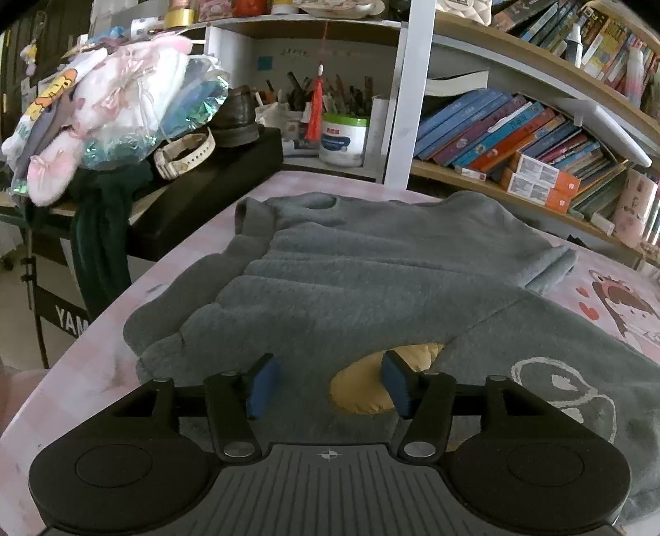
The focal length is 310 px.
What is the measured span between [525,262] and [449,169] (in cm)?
33.4

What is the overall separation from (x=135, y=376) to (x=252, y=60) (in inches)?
32.80

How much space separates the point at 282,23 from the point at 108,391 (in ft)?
2.255

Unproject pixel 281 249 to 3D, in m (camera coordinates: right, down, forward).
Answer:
(-0.038, -0.028, 0.235)

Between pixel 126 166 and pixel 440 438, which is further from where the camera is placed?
pixel 126 166

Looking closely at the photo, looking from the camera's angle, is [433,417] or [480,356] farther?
[480,356]

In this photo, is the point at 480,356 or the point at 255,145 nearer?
the point at 480,356

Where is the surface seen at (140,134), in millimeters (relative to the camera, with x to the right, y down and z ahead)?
(-221, -175, 276)

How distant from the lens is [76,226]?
0.273 m

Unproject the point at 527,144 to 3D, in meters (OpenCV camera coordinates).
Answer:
(0.391, -0.281, 0.477)

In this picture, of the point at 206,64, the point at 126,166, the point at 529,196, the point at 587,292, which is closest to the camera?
the point at 126,166

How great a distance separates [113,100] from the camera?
10.27 inches

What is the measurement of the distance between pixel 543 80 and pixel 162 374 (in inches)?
30.25

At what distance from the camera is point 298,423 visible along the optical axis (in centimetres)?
13.4

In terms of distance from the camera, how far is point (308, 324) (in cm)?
17.2

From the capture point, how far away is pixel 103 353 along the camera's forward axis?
0.539ft

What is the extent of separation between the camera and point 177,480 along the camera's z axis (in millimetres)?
47

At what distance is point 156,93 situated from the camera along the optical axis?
0.286m

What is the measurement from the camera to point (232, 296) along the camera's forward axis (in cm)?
18.1

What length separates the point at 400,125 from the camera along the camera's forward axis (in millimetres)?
453

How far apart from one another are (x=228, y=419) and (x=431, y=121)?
1.987ft

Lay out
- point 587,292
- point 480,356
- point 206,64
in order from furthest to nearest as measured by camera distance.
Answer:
point 206,64 → point 587,292 → point 480,356

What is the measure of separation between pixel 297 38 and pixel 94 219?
27.50 inches
